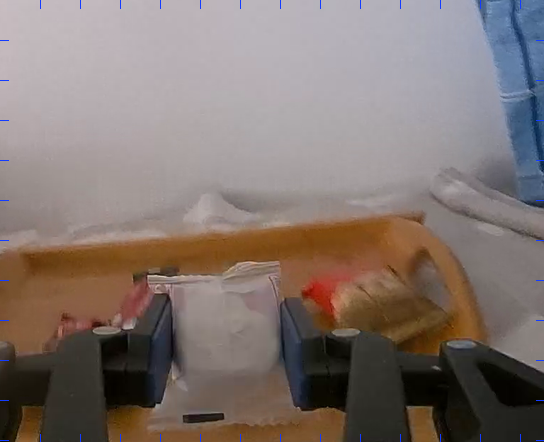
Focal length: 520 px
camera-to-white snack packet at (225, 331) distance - 13 cm
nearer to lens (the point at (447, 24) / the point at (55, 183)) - the point at (447, 24)
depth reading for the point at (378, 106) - 58 cm
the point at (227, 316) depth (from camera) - 13 cm
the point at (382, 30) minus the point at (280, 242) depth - 13 cm
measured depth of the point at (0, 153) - 63 cm
